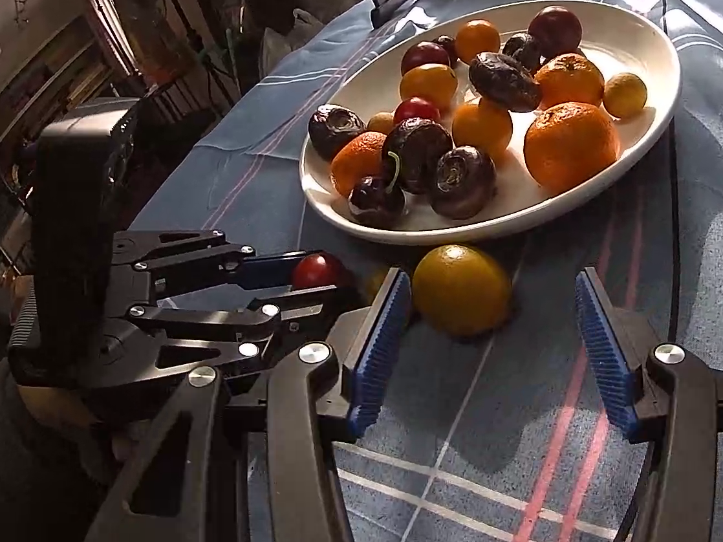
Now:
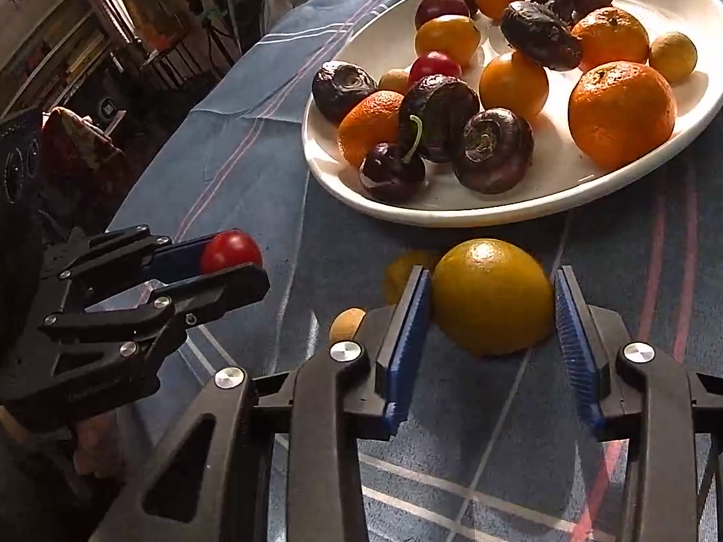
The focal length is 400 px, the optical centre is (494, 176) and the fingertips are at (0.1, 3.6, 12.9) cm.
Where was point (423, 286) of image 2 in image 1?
[397, 289]
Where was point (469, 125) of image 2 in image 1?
[441, 161]
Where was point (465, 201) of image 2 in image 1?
[437, 225]
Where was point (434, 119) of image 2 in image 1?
[412, 156]
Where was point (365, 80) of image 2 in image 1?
[355, 122]
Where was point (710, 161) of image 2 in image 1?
[656, 185]
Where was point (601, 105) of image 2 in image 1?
[549, 140]
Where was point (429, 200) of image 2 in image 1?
[408, 225]
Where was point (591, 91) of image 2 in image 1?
[541, 129]
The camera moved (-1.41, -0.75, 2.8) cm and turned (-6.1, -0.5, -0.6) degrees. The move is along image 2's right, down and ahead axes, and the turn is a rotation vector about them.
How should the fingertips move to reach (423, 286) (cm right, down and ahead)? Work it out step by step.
Same point in image 1: (397, 289)
Lens distortion: small
With the camera's turn undone = (397, 289) rotated by (6.1, 0.5, 0.6) degrees = (402, 243)
Disparity in y = 243 - 286 = -43 px
Pixels from centre = 243 - 176 = 67 px
Depth = (focal length * move down - pixels from centre * move ahead) / disparity = (400 * (-0.75) - 67 * 2.8) / (-43) = (-300 - 187.6) / (-43) = -487.6 / (-43) = 11.3 cm
Right of the camera = (x - centre x) * depth / focal length = (423 - 494) * 11.3 / 400 = -2.0 cm
Down from the camera = (y - centre y) * depth / focal length = (286 - 176) * 11.3 / 400 = 3.1 cm
Offset = (right, down, depth) - fingertips = (-2.0, 3.1, 11.3) - (0.1, 3.6, 12.9) = (-2.1, -0.5, -1.6) cm
Between the fingers? maybe
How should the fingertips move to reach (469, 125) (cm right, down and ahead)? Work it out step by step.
Same point in image 1: (441, 161)
Lens distortion: small
With the camera's turn undone = (441, 161) rotated by (6.1, 0.5, 0.6) degrees = (444, 118)
Disparity in x = 444 - 469 = -25 px
Pixels from centre = 444 - 494 = -50 px
Depth = (focal length * move right - pixels from centre * move ahead) / disparity = (400 * (-1.41) - (-50) * 2.8) / (-25) = (-564 - (-140)) / (-25) = -424 / (-25) = 17.0 cm
Right of the camera = (x - centre x) * depth / focal length = (469 - 494) * 17.0 / 400 = -1.1 cm
Down from the camera = (y - centre y) * depth / focal length = (125 - 176) * 17.0 / 400 = -2.2 cm
Offset = (right, down, depth) - fingertips = (-1.1, -2.2, 17.0) - (0.1, 3.6, 12.9) = (-1.2, -5.8, 4.1) cm
Between the fingers? no
